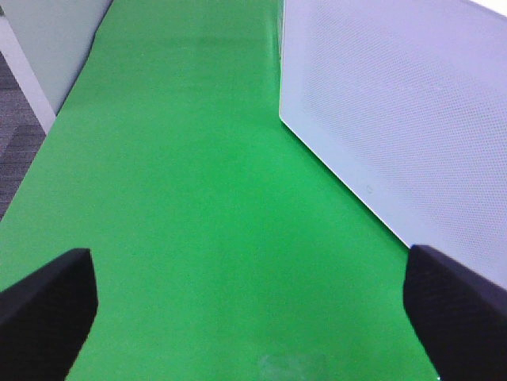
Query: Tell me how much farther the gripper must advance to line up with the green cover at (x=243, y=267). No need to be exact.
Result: 10 in
